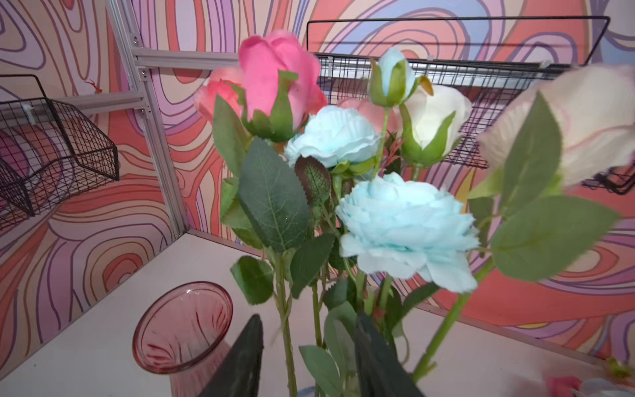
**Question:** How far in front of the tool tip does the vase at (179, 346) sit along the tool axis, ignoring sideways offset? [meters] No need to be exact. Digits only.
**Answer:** 0.11

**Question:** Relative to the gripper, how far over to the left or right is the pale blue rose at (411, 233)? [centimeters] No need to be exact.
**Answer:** right by 5

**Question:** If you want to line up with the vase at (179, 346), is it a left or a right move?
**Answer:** left

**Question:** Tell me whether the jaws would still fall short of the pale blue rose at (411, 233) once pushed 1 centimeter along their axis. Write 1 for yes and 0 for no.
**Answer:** 1

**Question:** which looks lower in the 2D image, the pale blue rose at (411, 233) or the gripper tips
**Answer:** the gripper tips

